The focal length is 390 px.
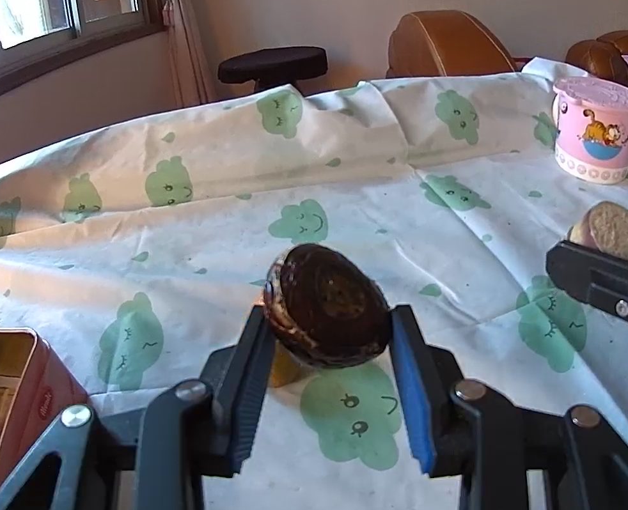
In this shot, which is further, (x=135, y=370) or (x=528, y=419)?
(x=135, y=370)

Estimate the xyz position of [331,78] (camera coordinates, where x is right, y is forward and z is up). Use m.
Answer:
(0.105, 2.294, 1.114)

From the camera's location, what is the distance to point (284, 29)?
6.988 ft

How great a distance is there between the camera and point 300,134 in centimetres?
34.3

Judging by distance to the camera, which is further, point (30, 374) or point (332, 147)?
point (332, 147)

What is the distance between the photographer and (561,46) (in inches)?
75.25

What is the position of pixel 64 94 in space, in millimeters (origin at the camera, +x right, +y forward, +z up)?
(-1022, 1247, 615)

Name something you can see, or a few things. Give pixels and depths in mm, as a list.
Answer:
- dark brown halved fruit (327, 314): 108 mm
- worktop (215, 241): 285 mm
- open pink tin box (39, 394): 138 mm

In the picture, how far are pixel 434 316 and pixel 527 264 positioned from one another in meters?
0.07

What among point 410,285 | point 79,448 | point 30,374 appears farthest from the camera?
point 410,285

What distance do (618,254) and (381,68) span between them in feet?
7.99

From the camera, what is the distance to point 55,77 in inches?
46.41

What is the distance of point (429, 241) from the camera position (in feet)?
0.83

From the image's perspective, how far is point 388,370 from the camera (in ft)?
0.60

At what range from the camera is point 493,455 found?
6.0 centimetres

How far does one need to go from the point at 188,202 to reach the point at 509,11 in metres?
2.48

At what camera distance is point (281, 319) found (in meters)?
0.10

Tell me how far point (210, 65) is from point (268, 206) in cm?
229.7
